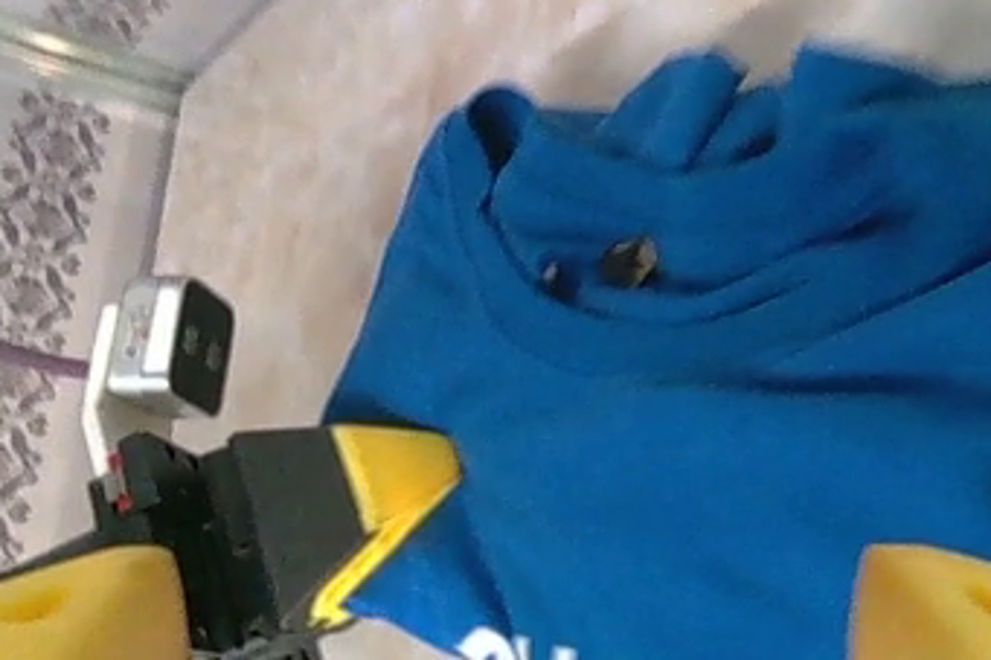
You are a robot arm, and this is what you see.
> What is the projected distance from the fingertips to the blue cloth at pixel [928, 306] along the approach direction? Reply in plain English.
Ignoring sideways offset, the blue cloth at pixel [928, 306] is ahead of the fingertips along the tool axis by 0.135 m.
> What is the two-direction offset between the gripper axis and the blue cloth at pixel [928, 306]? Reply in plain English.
Aligning the claw with the blue cloth at pixel [928, 306] in the gripper's own frame takes 0.088 m to the right and 0.058 m down.
